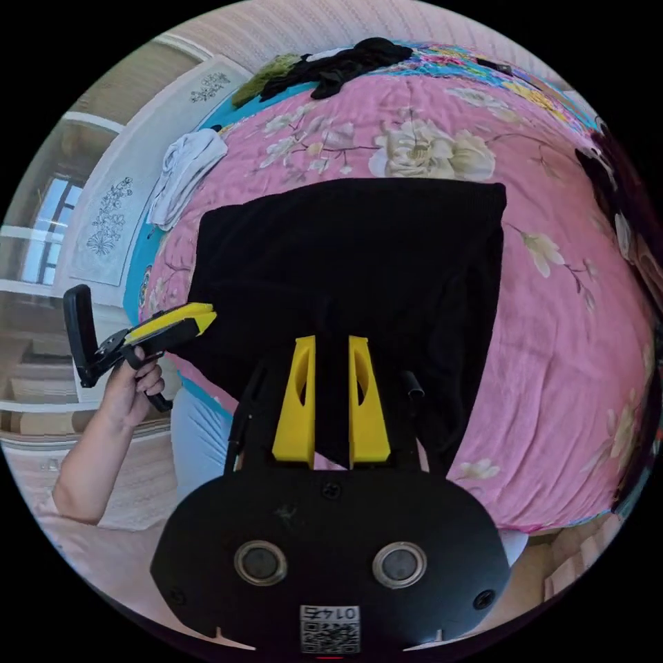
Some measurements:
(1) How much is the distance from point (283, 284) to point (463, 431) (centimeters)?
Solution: 20.3 cm
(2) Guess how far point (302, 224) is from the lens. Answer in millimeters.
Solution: 172 mm
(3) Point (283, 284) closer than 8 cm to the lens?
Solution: no
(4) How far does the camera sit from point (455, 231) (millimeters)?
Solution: 122 mm
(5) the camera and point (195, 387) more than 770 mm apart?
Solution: no
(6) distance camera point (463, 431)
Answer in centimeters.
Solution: 12.0 cm
